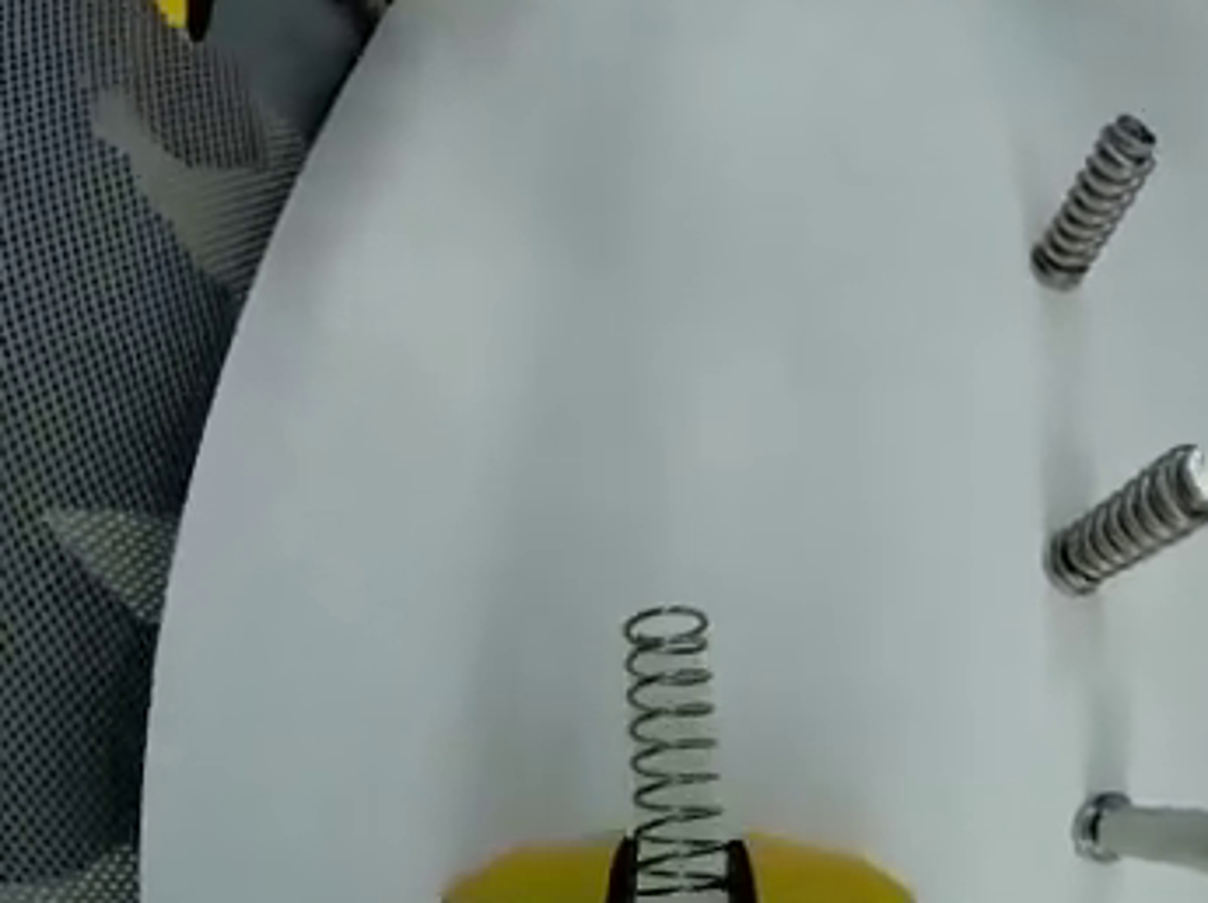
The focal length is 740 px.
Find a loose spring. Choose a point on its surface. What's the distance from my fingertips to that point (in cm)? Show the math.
Where the fingertips would meet: at (689, 857), depth ≈ 12.5 cm
Loose spring: at (670, 736), depth ≈ 15.4 cm
Forward = object depth - fingertip depth = 15.4 - 12.5 = 2.9 cm
Right of the fingertips ≈ -0.3 cm
Down from the fingertips ≈ -1.5 cm
Total distance = sqrt(forward^2 + right^2 + down^2) = sqrt(2.9^2 + (-0.3)^2 + (-1.5)^2) = 3.3 cm
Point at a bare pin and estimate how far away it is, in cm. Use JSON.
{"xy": [1178, 838], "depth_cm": 10.5}
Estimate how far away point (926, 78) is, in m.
0.21
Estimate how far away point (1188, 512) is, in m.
0.11
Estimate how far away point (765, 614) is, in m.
0.16
